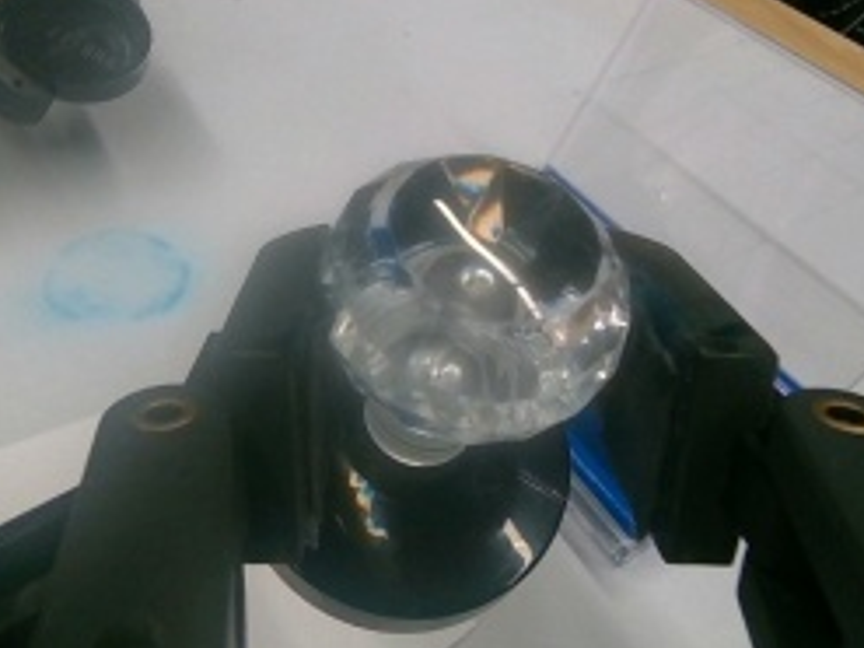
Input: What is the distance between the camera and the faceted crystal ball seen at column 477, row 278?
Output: roughly 8.2 centimeters
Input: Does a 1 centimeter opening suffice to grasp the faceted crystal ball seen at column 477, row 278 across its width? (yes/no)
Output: no
